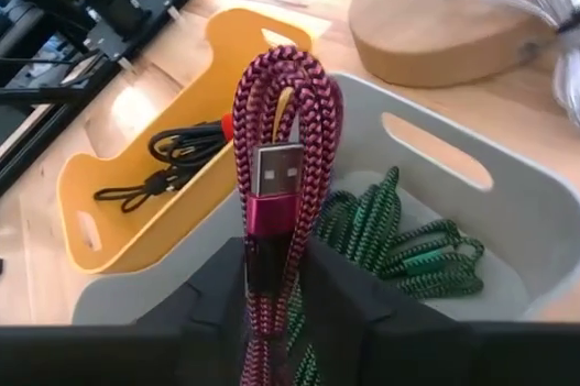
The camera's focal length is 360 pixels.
From where the camera sits, is the white bin at [524, 216] closer or farther than the yellow bin at [157, 228]? Format: JSON
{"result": "closer"}
is the white bin at [524, 216] on the left or right of the robot's hand in this shot? Format: JSON
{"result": "right"}
which direction does the yellow bin at [157, 228] need to be dragged to reach the white bin at [524, 216], right or left? Format: JSON
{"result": "right"}
